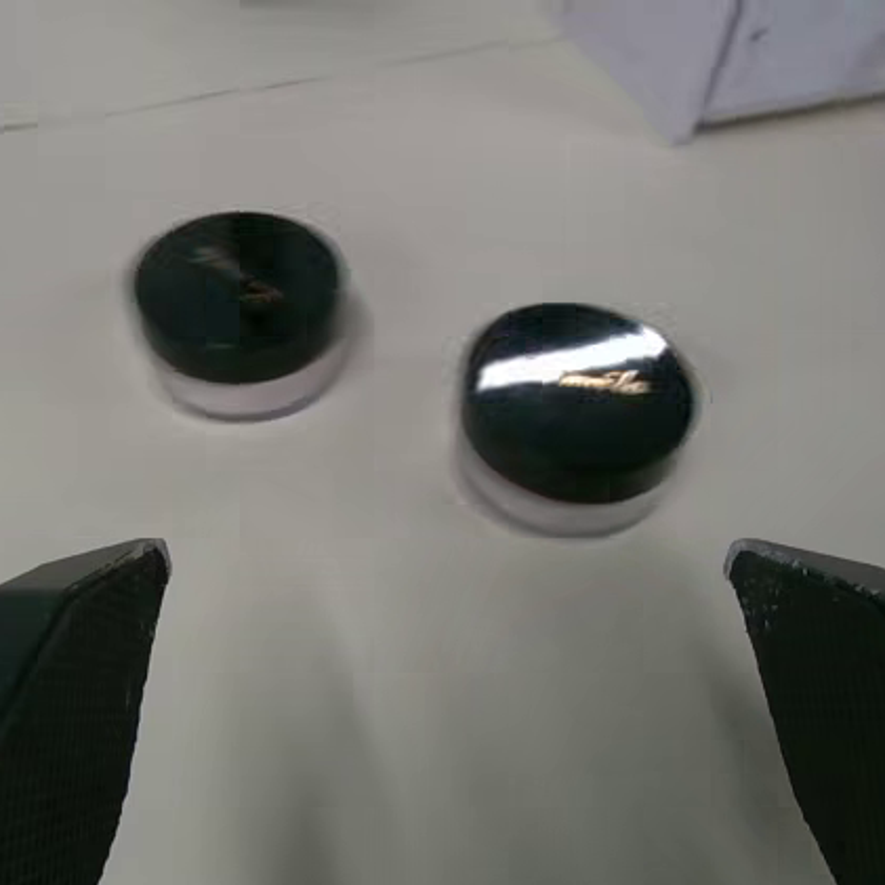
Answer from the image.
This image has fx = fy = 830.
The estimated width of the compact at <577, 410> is 5.0cm.
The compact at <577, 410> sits 18.2cm from the camera.
